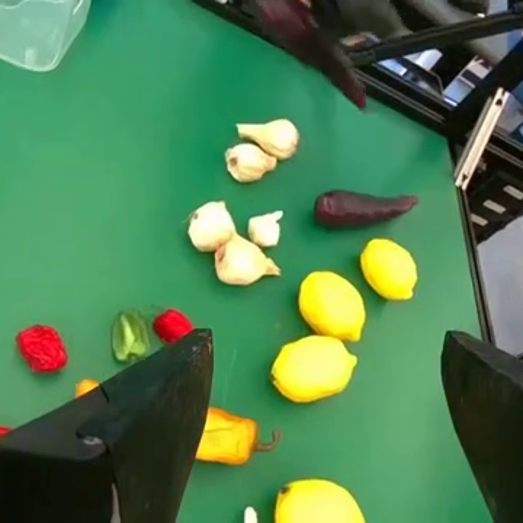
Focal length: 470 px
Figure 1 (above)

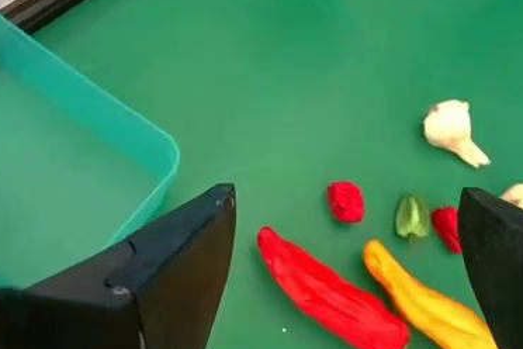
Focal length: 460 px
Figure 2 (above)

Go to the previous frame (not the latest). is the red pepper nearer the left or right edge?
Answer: left
